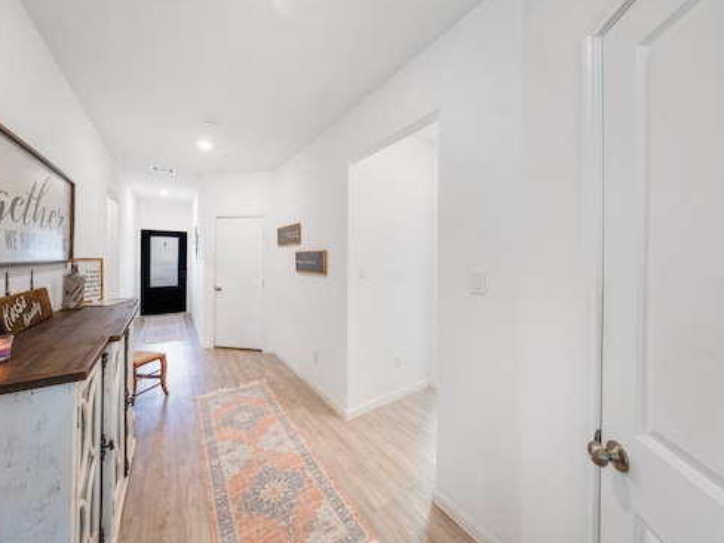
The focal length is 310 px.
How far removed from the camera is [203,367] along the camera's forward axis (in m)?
3.65

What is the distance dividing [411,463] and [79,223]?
2898mm

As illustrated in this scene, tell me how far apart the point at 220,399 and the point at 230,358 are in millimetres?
1176

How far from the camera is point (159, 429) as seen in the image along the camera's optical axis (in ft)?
7.78

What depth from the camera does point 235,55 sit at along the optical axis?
172 cm

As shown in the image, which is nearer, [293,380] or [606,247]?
[606,247]

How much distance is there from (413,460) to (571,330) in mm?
1627

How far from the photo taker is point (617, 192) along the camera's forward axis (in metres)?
0.76

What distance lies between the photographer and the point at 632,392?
0.74 m

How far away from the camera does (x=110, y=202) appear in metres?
3.71

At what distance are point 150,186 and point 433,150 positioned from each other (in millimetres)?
4628

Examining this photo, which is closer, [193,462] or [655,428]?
[655,428]

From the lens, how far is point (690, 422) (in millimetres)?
603

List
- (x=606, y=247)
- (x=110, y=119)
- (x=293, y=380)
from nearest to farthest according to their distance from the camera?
(x=606, y=247)
(x=110, y=119)
(x=293, y=380)

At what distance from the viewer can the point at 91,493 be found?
1.16 m

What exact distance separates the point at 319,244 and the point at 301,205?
0.64 metres

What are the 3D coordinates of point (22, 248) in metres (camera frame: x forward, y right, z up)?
(1.32, -1.48, 0.11)

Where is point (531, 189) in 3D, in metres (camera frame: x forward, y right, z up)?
(1.11, 0.62, 0.30)

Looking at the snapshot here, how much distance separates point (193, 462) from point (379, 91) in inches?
109

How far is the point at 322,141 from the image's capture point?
9.46 ft

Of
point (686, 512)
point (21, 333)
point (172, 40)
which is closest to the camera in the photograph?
point (686, 512)

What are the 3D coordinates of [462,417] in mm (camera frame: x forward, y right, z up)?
(1591, 507, -734)

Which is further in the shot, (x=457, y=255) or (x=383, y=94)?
(x=383, y=94)
